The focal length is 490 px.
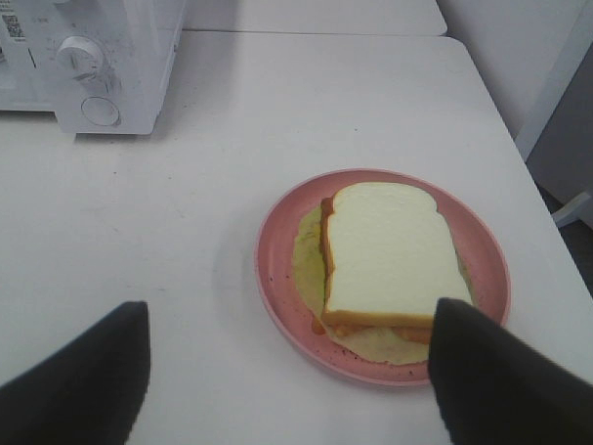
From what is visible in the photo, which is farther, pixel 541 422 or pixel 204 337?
pixel 204 337

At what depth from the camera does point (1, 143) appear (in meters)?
0.517

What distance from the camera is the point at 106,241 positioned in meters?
0.440

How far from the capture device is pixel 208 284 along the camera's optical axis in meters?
0.415

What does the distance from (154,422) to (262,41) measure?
50.8 cm

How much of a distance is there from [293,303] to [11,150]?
1.135 feet

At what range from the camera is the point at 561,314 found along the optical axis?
0.409 m

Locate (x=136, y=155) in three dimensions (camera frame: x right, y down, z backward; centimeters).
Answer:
(-16.9, -7.1, -51.3)

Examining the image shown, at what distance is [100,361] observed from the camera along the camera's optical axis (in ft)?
0.296

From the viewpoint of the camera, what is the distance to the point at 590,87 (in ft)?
3.712

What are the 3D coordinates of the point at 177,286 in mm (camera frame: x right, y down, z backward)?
(-100, 53, -412)

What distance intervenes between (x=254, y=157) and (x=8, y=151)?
0.257 metres

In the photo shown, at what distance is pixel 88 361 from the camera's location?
0.087 metres

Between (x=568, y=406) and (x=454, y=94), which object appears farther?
(x=454, y=94)

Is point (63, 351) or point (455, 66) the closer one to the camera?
point (63, 351)

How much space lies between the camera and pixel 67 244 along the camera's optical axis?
0.435 meters

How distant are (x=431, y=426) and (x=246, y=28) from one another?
0.562m
